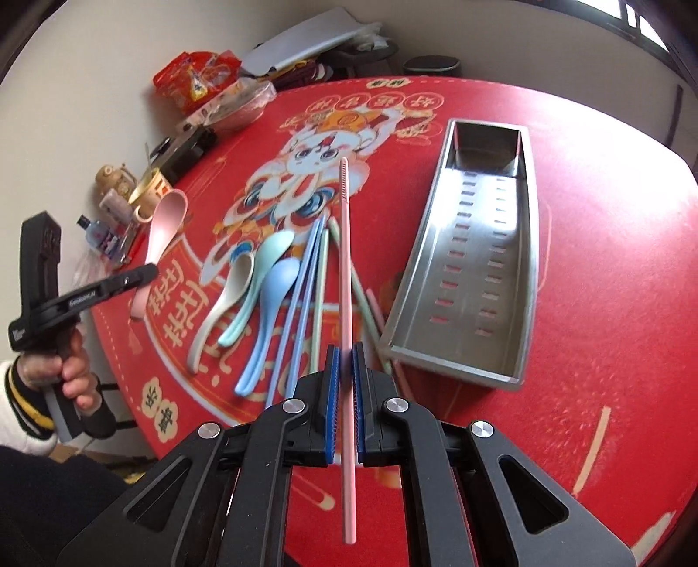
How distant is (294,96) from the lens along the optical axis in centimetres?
55.8

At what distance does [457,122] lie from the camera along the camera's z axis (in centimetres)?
25.4

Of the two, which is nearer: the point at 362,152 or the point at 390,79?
the point at 362,152

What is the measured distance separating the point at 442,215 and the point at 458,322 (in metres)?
0.111

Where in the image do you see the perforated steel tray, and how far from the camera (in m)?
(529, 244), 0.166 m

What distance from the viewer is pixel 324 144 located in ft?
1.248

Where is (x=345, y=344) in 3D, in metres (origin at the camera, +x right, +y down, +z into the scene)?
(0.000, 0.026, 0.127)

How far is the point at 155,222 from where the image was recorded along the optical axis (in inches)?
9.26

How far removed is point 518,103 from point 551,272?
1.122ft

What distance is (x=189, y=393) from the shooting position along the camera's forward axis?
0.824ft

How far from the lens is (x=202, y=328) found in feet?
0.849

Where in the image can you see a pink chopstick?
(344, 262)

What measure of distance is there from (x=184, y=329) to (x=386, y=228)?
0.272 m

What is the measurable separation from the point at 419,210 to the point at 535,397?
0.204 m

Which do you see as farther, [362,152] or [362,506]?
[362,152]

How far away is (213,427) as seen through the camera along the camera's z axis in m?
0.062

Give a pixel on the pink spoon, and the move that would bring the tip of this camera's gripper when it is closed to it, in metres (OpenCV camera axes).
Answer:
[164, 222], offset (-0.198, -0.110, 0.112)

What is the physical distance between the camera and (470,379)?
0.467ft

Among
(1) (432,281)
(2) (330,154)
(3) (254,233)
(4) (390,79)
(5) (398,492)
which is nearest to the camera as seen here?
(5) (398,492)

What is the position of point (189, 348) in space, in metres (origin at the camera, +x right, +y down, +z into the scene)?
(-0.185, 0.070, 0.280)
